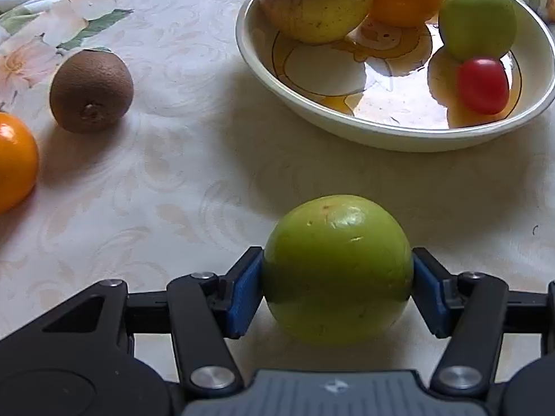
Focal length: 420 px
Moving the kiwi and the large green fruit at (336, 261) only sideways so that one eclipses the other as seen from the camera, which does the eclipsing, the kiwi or the large green fruit at (336, 261)?
=> the large green fruit
Suppose a person claims the kiwi is farther from the lens than the large green fruit at (336, 261). Is that person right or wrong?
=> right
Which direction would be a mistaken instruction for sliding from the kiwi over to the large green fruit at (336, 261) in this image, left or right?
=> left
Suppose a detector swapped the horizontal pixel positions of the large green fruit at (336, 261) and the kiwi, with x growing rightward. Would the x-value it gives the kiwi be too small or too large?
=> too large
If the picture loses rows of pixels from its top, does the kiwi outlast the large green fruit at (336, 261)?
=> no
